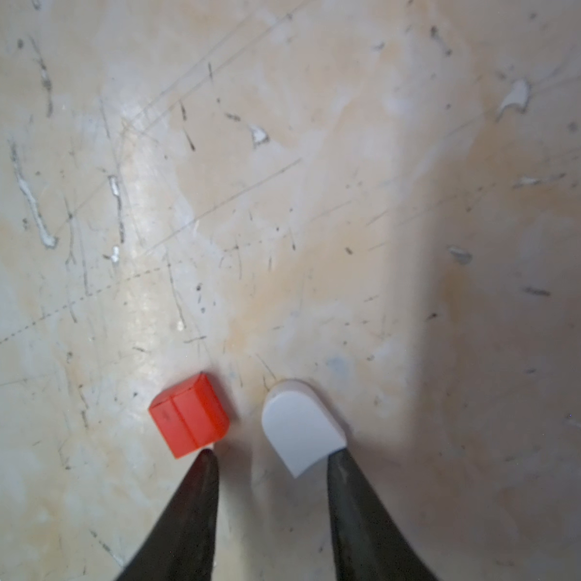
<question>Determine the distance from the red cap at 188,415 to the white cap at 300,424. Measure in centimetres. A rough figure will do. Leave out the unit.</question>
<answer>3</answer>
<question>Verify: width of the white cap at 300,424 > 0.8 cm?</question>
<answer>yes</answer>
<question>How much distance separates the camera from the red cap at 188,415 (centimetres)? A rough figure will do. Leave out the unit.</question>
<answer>9</answer>
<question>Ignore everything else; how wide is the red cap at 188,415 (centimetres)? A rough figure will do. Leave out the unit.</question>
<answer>2</answer>
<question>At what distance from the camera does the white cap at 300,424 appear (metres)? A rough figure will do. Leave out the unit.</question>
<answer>0.09</answer>
